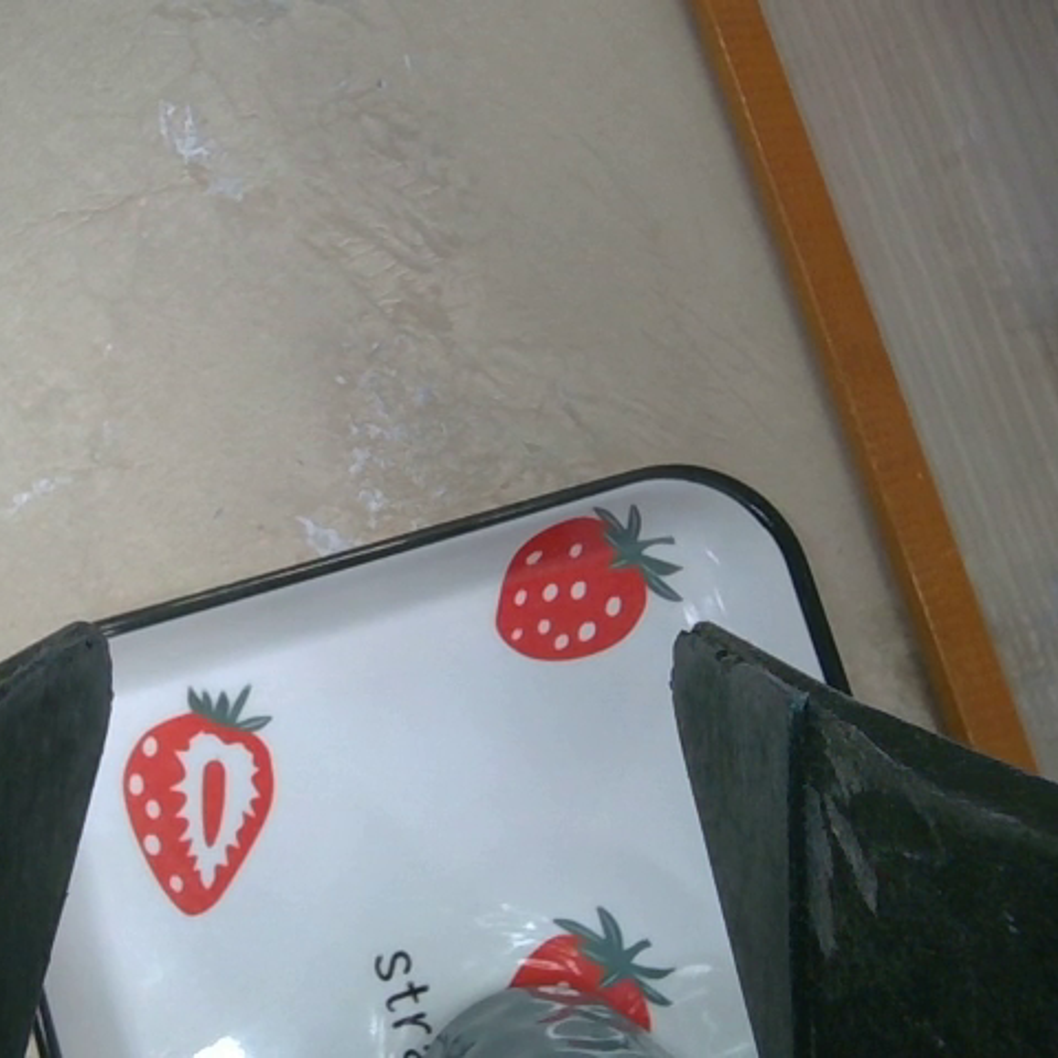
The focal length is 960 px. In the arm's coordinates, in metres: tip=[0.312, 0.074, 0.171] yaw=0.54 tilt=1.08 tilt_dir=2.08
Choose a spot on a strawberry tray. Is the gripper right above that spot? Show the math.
Strawberry tray: at (441, 574)
Where the gripper would land: (372, 682)
Error right in the picture: about 0.022 m
Error up in the picture: about 0.033 m
Picture right, in the arm's axes = (cos(yaw), sin(yaw)) = (cos(0.54), sin(0.54)) = (0.858, 0.514)
Picture up, in the arm's axes = (-sin(yaw), cos(yaw)) = (-0.514, 0.858)
Move = error right * picture right + error up * picture up = 0.022 * (0.858, 0.514) + 0.033 * (-0.514, 0.858) = (0.002, 0.040) m
New position = tip + move = (0.312, 0.074) + (0.002, 0.040) = (0.314, 0.114) m
Length of the move = sqrt(0.002^2 + 0.040^2) = 0.040 m
Lined up (within 0.02 m)? 0.040 >= 0.02, so no
